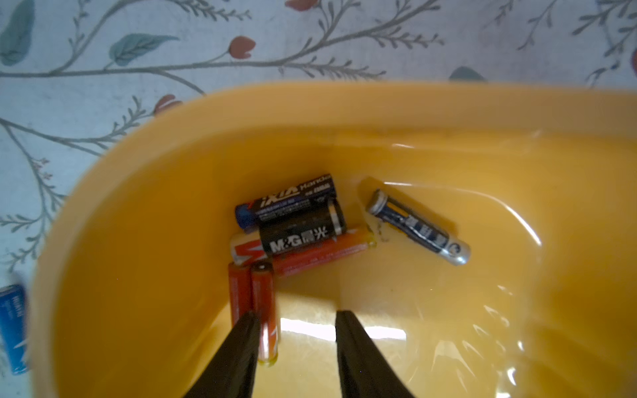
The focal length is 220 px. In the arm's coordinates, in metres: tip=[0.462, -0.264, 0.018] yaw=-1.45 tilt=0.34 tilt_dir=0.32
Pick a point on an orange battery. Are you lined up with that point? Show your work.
Orange battery: at (264, 305)
Spot straight below the gripper: (305, 319)
Offset right in the image ≈ -0.016 m
Offset up in the image ≈ 0.009 m
Image right, in the arm's axes = (cos(yaw), sin(yaw)) = (cos(-1.45), sin(-1.45)) = (0.121, -0.993)
Image up, in the arm's axes = (-sin(yaw), cos(yaw)) = (0.993, 0.121)
Move = offset right · image right + offset up · image up = -0.016 · (0.121, -0.993) + 0.009 · (0.993, 0.121) = (0.007, 0.017) m
Target = tip + move = (0.462, -0.264) + (0.007, 0.017) = (0.469, -0.247) m
Length of the move = √(0.007² + 0.017²) = 0.018 m
Lined up (within 0.02 m)? 0.018 < 0.02, so yes
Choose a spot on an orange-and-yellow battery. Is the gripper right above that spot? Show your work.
Orange-and-yellow battery: at (240, 278)
Spot straight below the gripper: (305, 319)
Offset right in the image ≈ -0.026 m
Offset up in the image ≈ 0.020 m
Image right, in the arm's axes = (cos(yaw), sin(yaw)) = (cos(-1.45), sin(-1.45)) = (0.121, -0.993)
Image up, in the arm's axes = (-sin(yaw), cos(yaw)) = (0.993, 0.121)
Move = offset right · image right + offset up · image up = -0.026 · (0.121, -0.993) + 0.020 · (0.993, 0.121) = (0.017, 0.028) m
Target = tip + move = (0.462, -0.264) + (0.017, 0.028) = (0.479, -0.236) m
Length of the move = √(0.017² + 0.028²) = 0.033 m
Lined up (within 0.02 m)? 0.033 ≥ 0.02, so no
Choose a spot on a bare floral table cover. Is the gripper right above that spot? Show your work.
Bare floral table cover: at (103, 62)
Spot straight below the gripper: (305, 319)
Offset right in the image ≈ -0.087 m
Offset up in the image ≈ 0.104 m
Image right, in the arm's axes = (cos(yaw), sin(yaw)) = (cos(-1.45), sin(-1.45)) = (0.121, -0.993)
Image up, in the arm's axes = (-sin(yaw), cos(yaw)) = (0.993, 0.121)
Move = offset right · image right + offset up · image up = -0.087 · (0.121, -0.993) + 0.104 · (0.993, 0.121) = (0.093, 0.099) m
Target = tip + move = (0.462, -0.264) + (0.093, 0.099) = (0.555, -0.165) m
Length of the move = √(0.093² + 0.099²) = 0.136 m
Lined up (within 0.02 m)? 0.136 ≥ 0.02, so no
